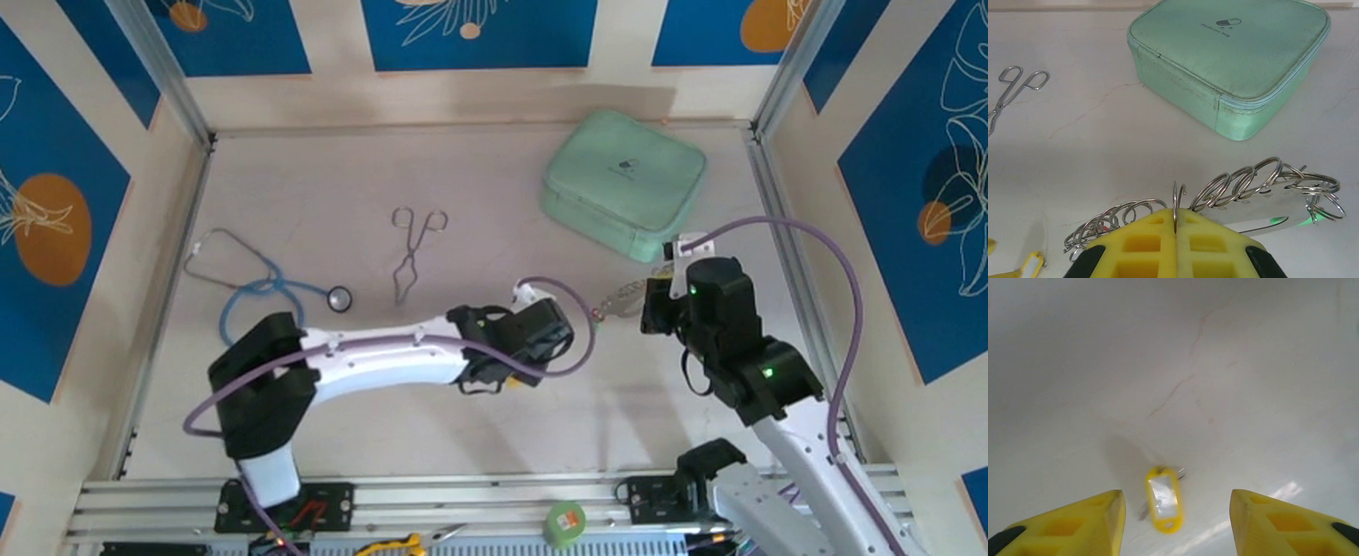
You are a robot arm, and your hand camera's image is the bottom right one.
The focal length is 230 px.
**Sideways, where's the yellow key at (1163, 498) compared to the fingertips?**
left by 0.009 m

**How far to go forward till I'm level with the yellow key at (1163, 498)?**
0.050 m

